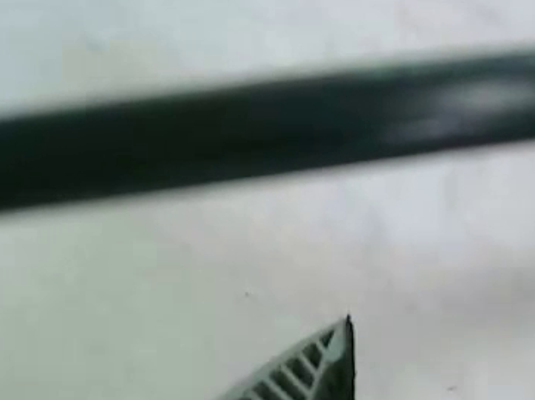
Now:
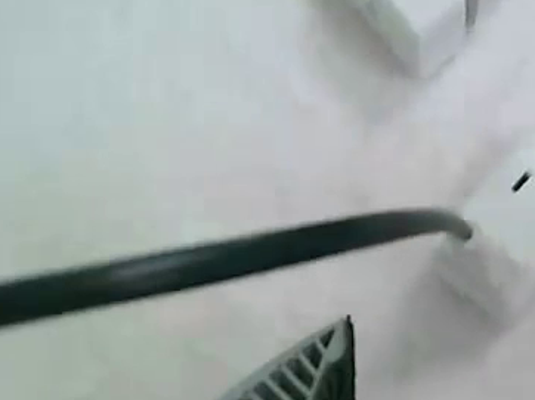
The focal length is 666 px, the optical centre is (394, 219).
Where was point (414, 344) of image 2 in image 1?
out of view
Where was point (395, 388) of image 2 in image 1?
out of view
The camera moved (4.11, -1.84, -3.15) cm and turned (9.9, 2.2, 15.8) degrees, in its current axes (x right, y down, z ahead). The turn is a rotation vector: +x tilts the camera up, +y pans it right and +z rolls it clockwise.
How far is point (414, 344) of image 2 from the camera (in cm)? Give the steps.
Same point in image 1: out of view, so can't triangulate
Depth by eye ≈ 19.5 cm
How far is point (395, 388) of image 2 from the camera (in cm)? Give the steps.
Same point in image 1: out of view, so can't triangulate
Depth by eye ≈ 19.2 cm
